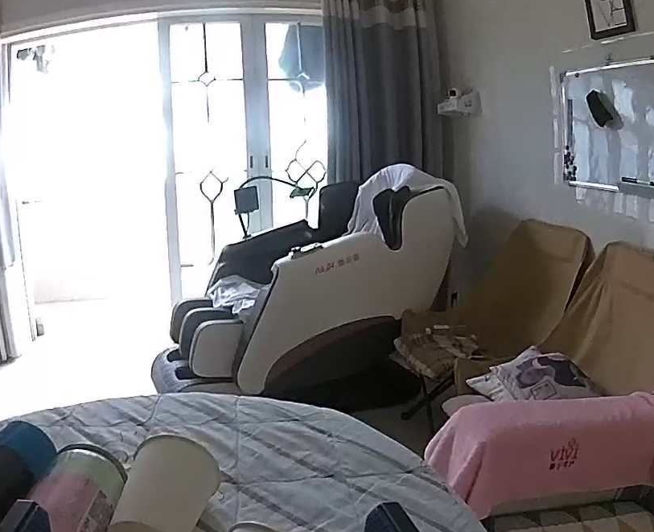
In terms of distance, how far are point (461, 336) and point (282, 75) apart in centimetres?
185.7

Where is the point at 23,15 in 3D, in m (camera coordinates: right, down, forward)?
(-1.632, -1.633, 2.314)

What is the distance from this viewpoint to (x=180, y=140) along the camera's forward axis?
9.172 ft

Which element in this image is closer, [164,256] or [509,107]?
[509,107]

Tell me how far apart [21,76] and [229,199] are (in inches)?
66.41

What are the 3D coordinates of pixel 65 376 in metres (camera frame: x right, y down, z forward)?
(-1.332, 0.536, 2.246)

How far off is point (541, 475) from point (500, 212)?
1.670 m

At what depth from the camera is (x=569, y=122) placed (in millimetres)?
1670

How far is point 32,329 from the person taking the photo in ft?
8.862

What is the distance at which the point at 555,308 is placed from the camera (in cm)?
167.5

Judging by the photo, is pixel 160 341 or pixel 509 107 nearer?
pixel 509 107

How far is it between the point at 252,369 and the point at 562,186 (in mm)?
1420

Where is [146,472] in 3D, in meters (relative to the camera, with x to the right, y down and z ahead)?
(-0.125, 0.144, 0.310)

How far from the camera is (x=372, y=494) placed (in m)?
0.390

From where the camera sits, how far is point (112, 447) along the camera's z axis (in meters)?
0.428

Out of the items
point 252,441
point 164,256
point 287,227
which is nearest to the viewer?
point 252,441

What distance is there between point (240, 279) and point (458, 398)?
1.201m

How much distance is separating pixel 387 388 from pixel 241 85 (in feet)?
6.200

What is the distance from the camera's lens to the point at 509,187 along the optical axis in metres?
2.220

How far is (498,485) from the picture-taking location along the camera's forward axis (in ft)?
2.661

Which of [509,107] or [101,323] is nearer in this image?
[509,107]

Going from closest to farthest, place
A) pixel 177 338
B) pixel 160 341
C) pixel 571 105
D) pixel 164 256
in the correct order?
pixel 571 105, pixel 177 338, pixel 160 341, pixel 164 256

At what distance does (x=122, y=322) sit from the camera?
10.010 feet
